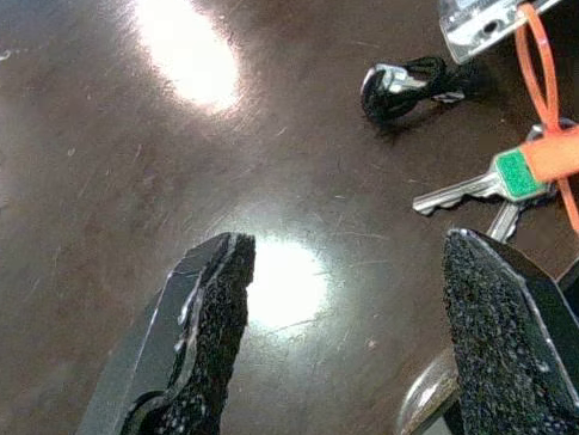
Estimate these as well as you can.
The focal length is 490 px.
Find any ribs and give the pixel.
not visible
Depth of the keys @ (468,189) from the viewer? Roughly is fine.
approximately 0.18 meters
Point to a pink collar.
not found
